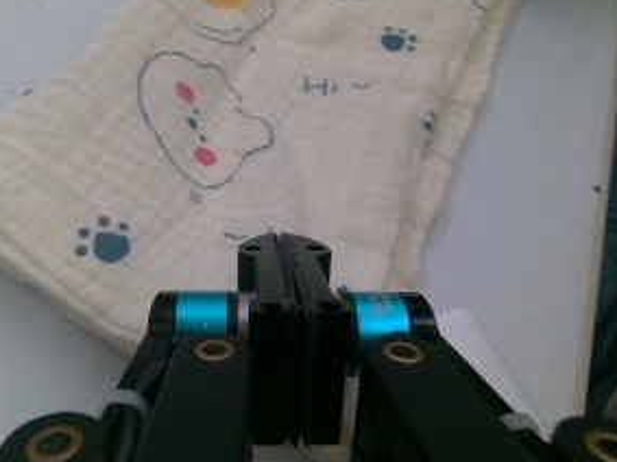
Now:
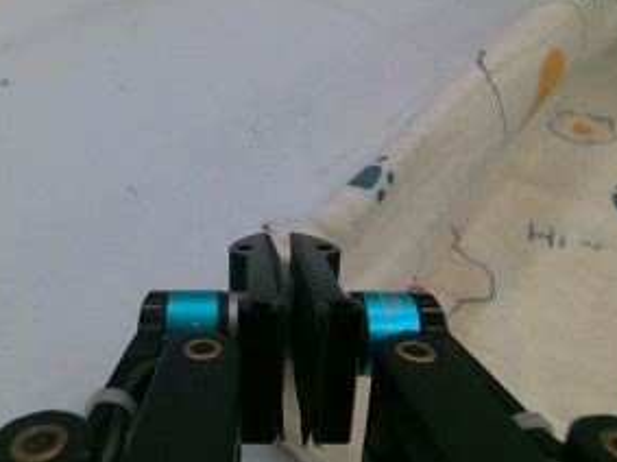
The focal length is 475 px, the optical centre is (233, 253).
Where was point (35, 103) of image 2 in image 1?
out of view
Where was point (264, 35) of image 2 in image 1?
out of view
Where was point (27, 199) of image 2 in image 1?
out of view
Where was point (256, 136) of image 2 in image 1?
out of view
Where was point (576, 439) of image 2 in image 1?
on the gripper
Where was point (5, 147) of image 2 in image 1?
out of view
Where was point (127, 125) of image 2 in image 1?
out of view
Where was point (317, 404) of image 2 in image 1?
on the gripper
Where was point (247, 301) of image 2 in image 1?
on the gripper
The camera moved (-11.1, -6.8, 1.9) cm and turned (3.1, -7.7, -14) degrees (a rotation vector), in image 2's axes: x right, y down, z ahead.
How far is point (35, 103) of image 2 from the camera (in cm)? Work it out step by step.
Match in image 1: out of view, so can't triangulate
Depth by eye ~ 22.6 cm
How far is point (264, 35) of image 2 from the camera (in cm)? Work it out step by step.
Match in image 1: out of view, so can't triangulate
Depth by eye ~ 27.2 cm
